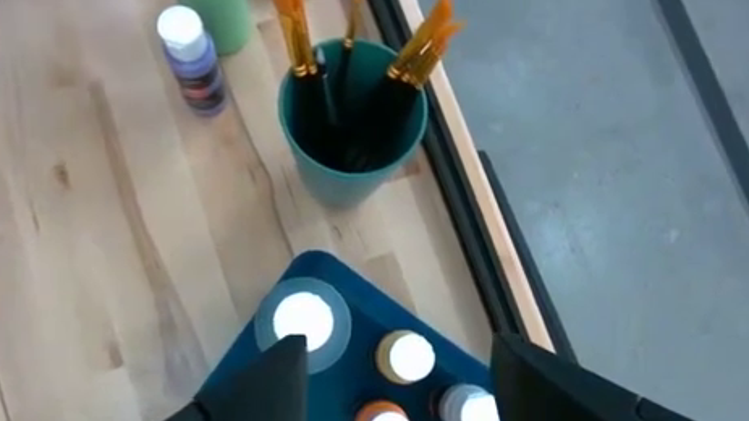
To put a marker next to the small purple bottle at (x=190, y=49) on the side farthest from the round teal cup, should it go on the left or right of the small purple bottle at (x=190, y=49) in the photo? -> left
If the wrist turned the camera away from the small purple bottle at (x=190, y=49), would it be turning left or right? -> right
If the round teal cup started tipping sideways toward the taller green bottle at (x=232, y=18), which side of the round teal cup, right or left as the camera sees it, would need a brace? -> left
